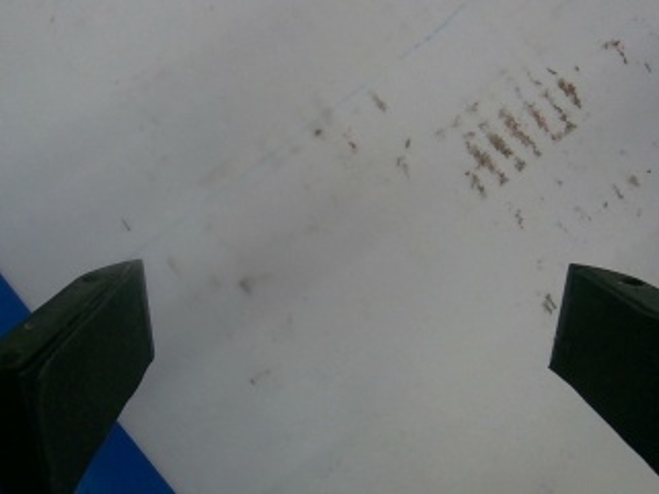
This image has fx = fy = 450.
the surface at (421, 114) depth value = 20.9 cm.
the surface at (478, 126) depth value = 21.4 cm.
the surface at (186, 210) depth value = 19.2 cm.
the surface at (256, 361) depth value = 19.6 cm.
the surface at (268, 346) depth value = 19.7 cm.
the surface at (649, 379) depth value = 7.4 cm.
